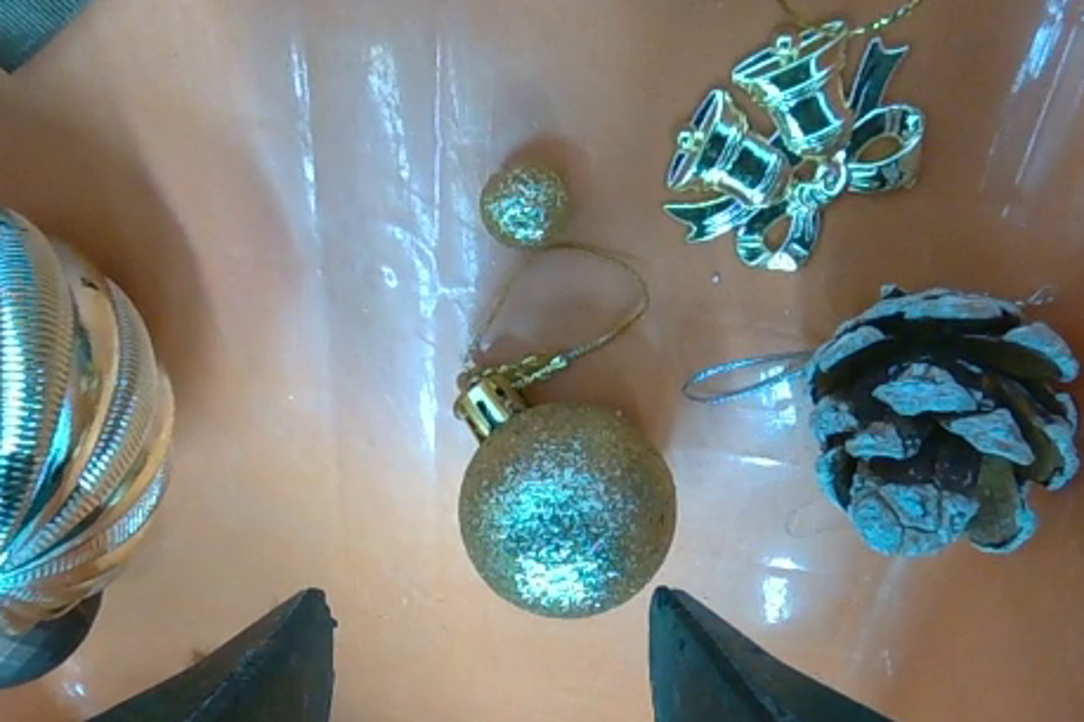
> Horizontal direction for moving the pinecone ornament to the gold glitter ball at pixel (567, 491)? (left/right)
Left.
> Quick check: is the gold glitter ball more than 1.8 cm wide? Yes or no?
Yes.
